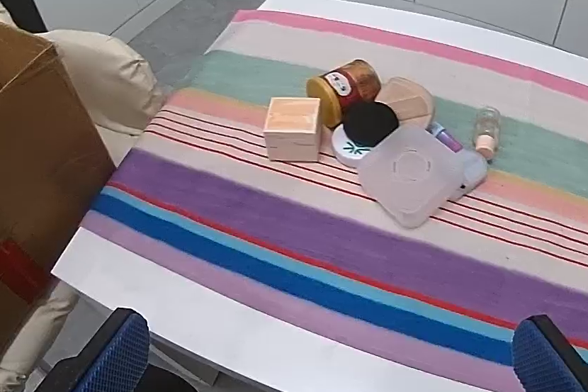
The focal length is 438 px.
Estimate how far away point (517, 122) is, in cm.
47.2
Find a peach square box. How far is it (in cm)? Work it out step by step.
Position in the image: (294, 127)
Edge pixels: (293, 97), (293, 162)
Size in the image = 162 - 97 = 65 px
True size ≈ 6.6 cm
Distance = focal length * true size / size in the image = 438 * 6.6 / 65 = 44.5 cm
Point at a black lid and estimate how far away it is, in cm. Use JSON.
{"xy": [367, 133], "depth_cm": 43.4}
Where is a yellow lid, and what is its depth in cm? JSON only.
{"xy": [323, 99], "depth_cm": 44.5}
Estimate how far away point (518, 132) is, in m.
0.462
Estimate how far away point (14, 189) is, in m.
0.340
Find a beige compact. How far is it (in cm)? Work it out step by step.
Position in the image: (406, 98)
Edge pixels: (387, 81), (430, 122)
Size in the image = sqrt((430 - 387)^2 + (122 - 81)^2) = 59 px
True size ≈ 6.2 cm
Distance = focal length * true size / size in the image = 438 * 6.2 / 59 = 46.0 cm
